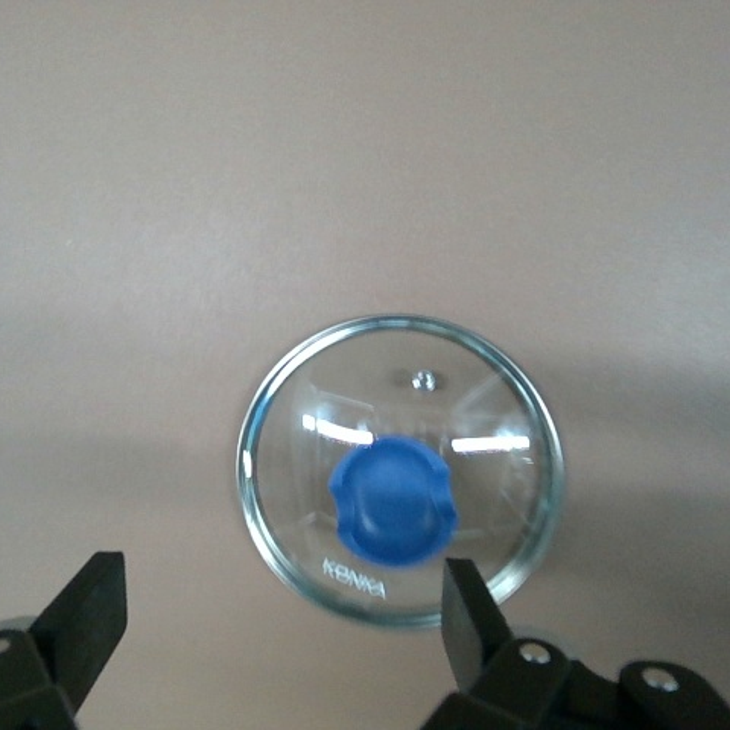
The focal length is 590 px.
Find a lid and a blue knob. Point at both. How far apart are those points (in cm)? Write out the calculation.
Lid: at (399, 444), depth ≈ 27.1 cm
Blue knob: at (388, 485), depth ≈ 27.2 cm
Offset across the image ≈ 2.0 cm
Depth offset = 27.2 - 27.1 = 0.1 cm
Total distance = sqrt(offset across the image^2 + depth offset^2) = sqrt(2.0^2 + 0.1^2) = 2.0 cm
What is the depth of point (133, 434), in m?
0.34
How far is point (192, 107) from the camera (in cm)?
32.0
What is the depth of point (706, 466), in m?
0.30
